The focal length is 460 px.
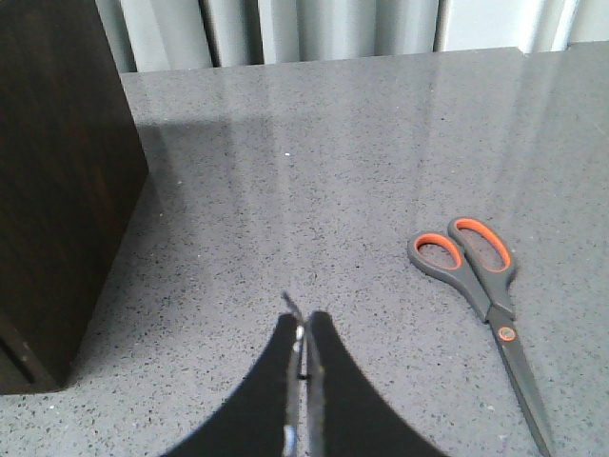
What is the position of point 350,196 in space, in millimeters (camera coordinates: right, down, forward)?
(42, -22, 455)

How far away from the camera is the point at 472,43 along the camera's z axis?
0.698m

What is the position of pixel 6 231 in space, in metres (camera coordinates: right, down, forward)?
(-0.165, 0.007, 0.257)

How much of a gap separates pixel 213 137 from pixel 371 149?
186 mm

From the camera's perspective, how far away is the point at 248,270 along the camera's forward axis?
387 mm

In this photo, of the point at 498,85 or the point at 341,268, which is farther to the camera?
the point at 498,85

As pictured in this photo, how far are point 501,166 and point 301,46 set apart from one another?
0.377 metres

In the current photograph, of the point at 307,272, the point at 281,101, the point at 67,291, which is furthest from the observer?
the point at 281,101

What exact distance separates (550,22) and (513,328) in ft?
1.753

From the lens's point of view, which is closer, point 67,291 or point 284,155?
point 67,291

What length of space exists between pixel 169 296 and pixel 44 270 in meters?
0.098

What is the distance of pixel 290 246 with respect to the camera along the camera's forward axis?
406 millimetres

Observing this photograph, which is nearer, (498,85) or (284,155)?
(284,155)

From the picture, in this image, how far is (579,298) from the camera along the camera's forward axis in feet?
1.150

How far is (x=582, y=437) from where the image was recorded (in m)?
0.275

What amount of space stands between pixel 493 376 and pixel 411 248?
117 mm

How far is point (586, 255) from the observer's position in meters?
0.382

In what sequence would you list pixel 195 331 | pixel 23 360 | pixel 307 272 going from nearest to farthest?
pixel 23 360 → pixel 195 331 → pixel 307 272

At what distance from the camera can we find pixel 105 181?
1.263 ft

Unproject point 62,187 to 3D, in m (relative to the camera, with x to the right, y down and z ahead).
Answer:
(-0.165, -0.021, 0.316)

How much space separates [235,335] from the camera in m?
0.338

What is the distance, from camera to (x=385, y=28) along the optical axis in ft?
2.309

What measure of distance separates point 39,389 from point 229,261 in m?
0.159
